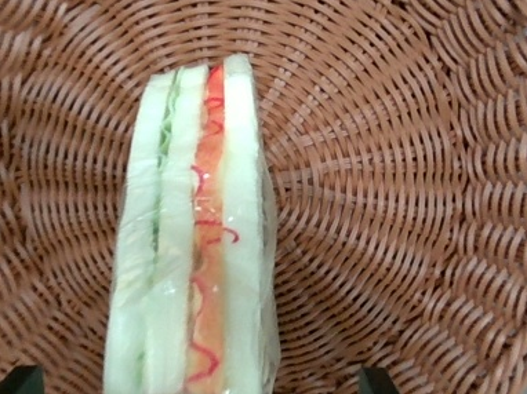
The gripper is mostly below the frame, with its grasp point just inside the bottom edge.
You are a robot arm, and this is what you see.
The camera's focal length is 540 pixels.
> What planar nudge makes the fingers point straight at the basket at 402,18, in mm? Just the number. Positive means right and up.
83, 121
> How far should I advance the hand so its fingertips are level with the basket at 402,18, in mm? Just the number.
95
